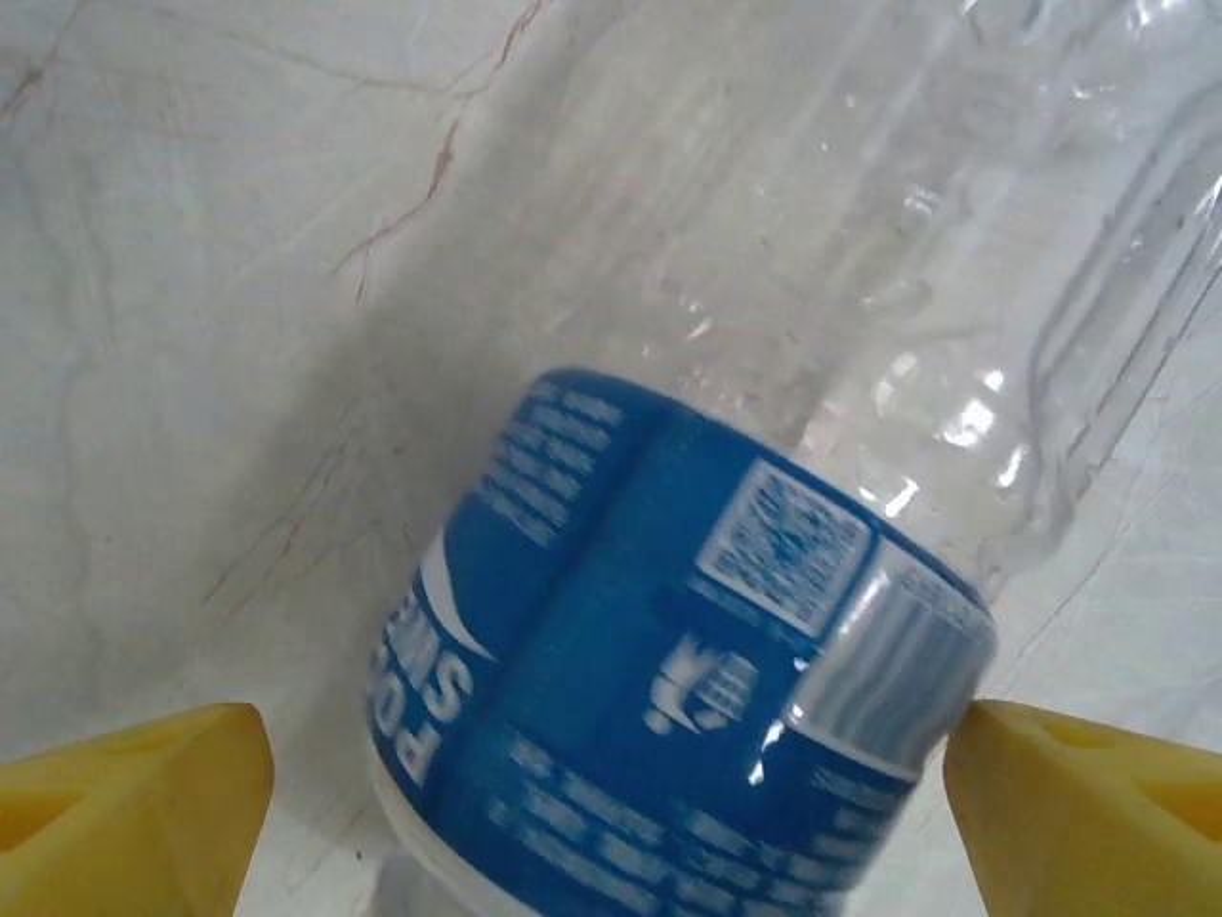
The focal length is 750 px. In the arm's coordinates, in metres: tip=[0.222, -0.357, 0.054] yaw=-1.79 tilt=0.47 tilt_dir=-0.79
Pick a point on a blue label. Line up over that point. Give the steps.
Blue label: at (669, 650)
Spot straight below the gripper: (606, 744)
Error right in the image ≈ -0.001 m
Error up in the image ≈ 0.020 m
Image right, in the arm's axes = (cos(yaw), sin(yaw)) = (cos(-1.79), sin(-1.79)) = (-0.217, -0.976)
Image up, in the arm's axes = (-sin(yaw), cos(yaw)) = (0.976, -0.217)
Move = error right × image right + error up × image up = -0.001 × (-0.217, -0.976) + 0.020 × (0.976, -0.217) = (0.020, -0.003) m
Goal = tip + move = (0.222, -0.357) + (0.020, -0.003) = (0.242, -0.360) m
Distance to move = √(0.020² + (-0.003)²) = 0.02022 m
Lined up before moving (within 0.02 m)? 0.02022 ≥ 0.02, so no
